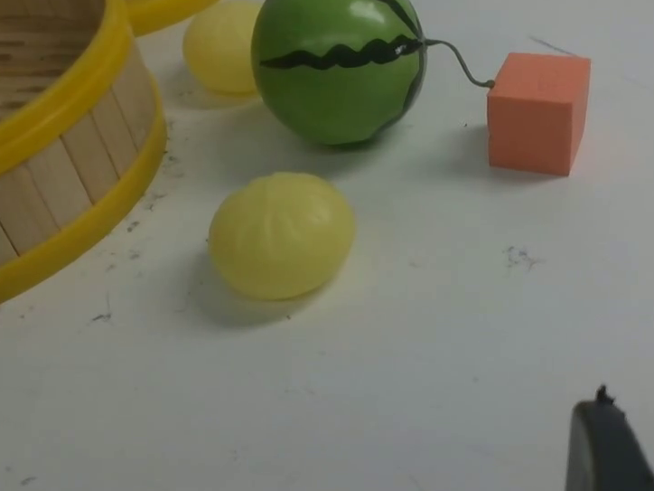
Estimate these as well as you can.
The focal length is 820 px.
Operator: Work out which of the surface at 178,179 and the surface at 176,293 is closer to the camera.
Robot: surface at 176,293
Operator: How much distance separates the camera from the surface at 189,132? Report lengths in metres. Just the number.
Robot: 0.413
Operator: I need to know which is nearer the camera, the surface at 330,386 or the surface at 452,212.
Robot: surface at 330,386
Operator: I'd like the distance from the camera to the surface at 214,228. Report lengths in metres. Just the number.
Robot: 0.313
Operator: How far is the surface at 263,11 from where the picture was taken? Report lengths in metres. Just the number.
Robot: 0.349
